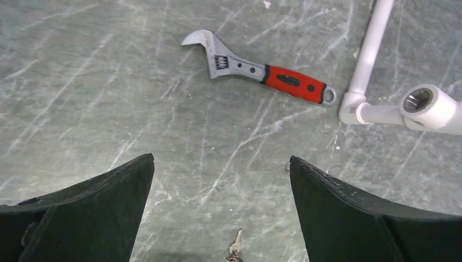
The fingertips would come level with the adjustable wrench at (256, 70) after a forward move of 20.9 centimetres.
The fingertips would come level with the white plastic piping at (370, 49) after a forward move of 26.6 centimetres.
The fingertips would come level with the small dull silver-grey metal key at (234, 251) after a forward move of 0.7 centimetres.
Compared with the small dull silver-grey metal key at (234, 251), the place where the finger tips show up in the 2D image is higher.
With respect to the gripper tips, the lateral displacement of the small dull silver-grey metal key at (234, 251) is 1.2 centimetres right.
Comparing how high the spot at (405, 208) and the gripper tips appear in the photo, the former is lower.
